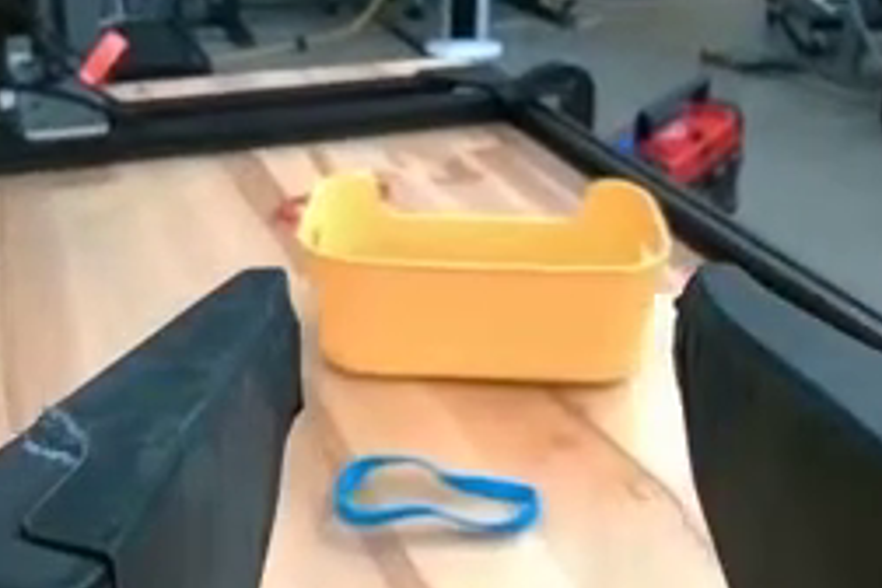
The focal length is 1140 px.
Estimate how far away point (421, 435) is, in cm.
44.3
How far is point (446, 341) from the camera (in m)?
0.469
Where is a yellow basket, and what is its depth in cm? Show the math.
Location: (460, 295)
Edge pixels: (308, 272), (657, 286)
Size in pixels = sqrt((657 - 308)**2 + (286 - 272)**2) = 349 px
Real size ~ 14.1 cm
Distance = focal length * real size / size in pixels = 1140 * 14.1 / 349 = 46.1 cm
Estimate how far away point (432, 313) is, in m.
0.463
